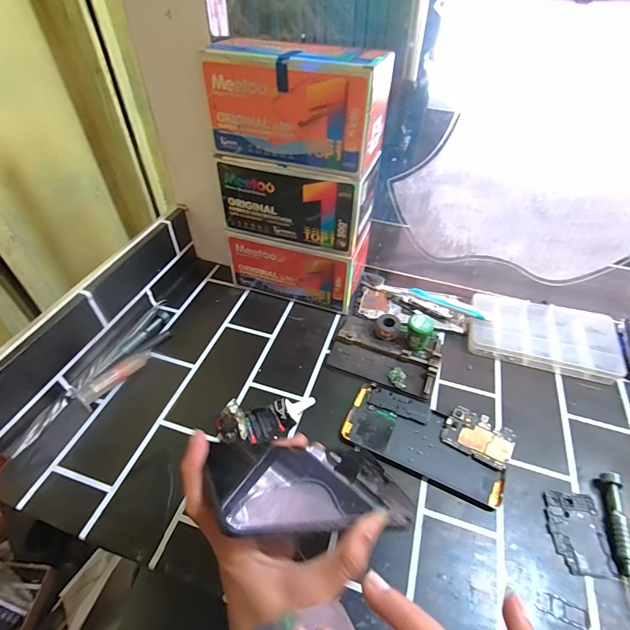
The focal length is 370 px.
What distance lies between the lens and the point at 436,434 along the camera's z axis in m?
0.392

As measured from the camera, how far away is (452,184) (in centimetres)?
45.2

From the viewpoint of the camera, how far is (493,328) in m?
0.495

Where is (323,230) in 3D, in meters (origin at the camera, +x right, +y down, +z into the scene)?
(0.009, -0.099, 0.432)

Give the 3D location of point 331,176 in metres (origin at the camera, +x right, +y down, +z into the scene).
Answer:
(0.018, -0.146, 0.389)

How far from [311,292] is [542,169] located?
307mm

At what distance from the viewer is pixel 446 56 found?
37.7 centimetres

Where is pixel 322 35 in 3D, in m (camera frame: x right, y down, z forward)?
(0.008, -0.299, 0.395)

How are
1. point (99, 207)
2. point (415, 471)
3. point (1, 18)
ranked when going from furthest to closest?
point (99, 207)
point (1, 18)
point (415, 471)

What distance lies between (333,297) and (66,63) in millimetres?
768

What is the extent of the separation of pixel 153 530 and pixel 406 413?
27.0 centimetres

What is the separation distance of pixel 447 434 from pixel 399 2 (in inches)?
17.54

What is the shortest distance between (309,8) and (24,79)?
1.906 feet

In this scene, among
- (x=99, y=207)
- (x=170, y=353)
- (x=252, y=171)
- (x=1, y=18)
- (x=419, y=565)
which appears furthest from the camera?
(x=99, y=207)

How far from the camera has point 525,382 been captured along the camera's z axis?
0.444 m

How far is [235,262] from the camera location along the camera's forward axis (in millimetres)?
518

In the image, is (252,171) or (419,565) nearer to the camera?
(419,565)

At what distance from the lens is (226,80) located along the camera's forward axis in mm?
363

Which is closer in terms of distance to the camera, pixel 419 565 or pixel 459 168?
pixel 419 565

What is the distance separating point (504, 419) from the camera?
1.335 feet

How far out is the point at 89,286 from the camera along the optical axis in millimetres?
422

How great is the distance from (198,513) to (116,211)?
0.917 m

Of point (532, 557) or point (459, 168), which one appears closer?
point (532, 557)
